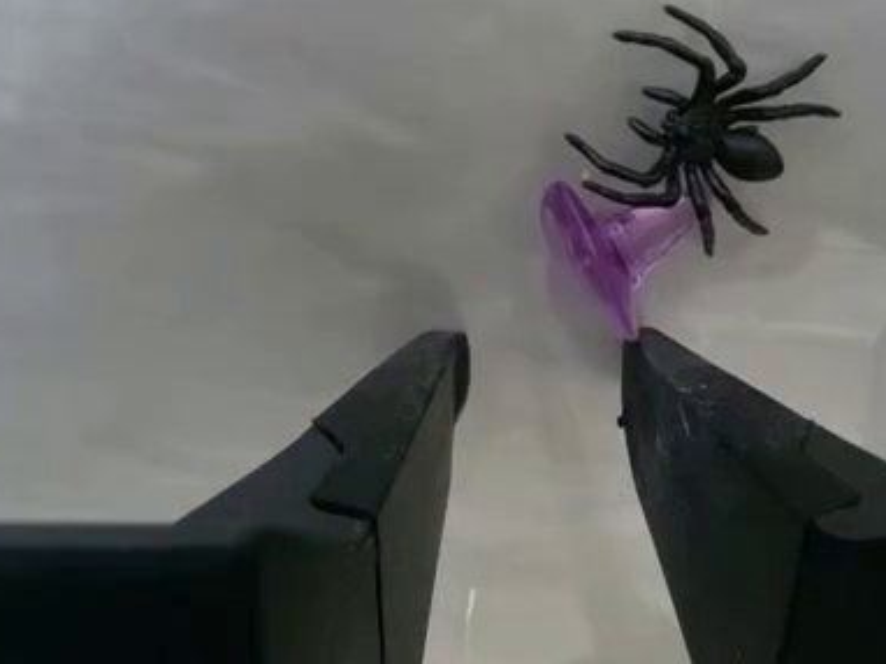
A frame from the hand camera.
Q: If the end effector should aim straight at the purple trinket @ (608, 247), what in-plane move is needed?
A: 0.005 m right, then 0.021 m up
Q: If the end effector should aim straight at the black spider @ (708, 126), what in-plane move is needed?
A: 0.017 m right, then 0.036 m up
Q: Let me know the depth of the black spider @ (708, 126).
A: approximately 0.093 m
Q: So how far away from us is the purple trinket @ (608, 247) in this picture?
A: approximately 0.096 m
